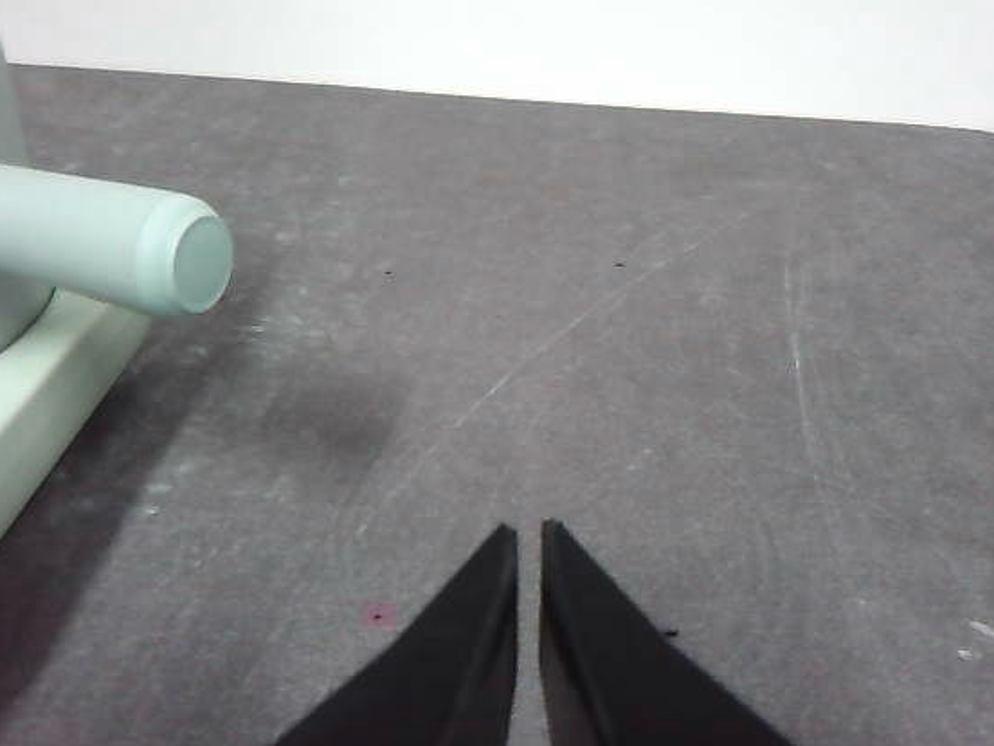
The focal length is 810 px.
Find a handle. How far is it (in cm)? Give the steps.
Pixel: (144, 249)
Edge pixels: (72, 290), (90, 180)
Apparent size = √((90 − 72)² + (290 − 180)²) = 111 px
True size ≈ 2.8 cm
Distance from the camera = focal length × true size ÷ apparent size = 810 × 2.8 ÷ 111 = 20.4 cm
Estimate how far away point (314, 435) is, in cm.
31.4
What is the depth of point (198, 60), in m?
0.67
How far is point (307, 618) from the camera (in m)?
0.24
